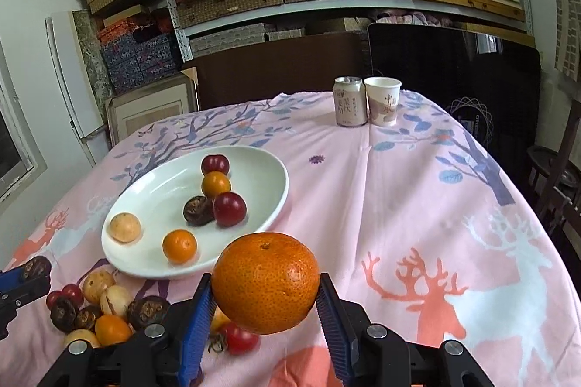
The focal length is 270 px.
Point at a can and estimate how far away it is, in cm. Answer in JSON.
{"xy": [348, 89], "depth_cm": 44.1}
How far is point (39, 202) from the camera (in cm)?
102.5
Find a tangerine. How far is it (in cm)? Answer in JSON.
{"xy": [266, 274], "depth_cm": 9.8}
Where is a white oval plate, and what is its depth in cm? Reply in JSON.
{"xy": [157, 197], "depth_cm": 39.1}
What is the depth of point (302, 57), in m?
1.093
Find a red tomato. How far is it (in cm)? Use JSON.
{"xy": [242, 341], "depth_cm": 18.2}
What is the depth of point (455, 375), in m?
0.048
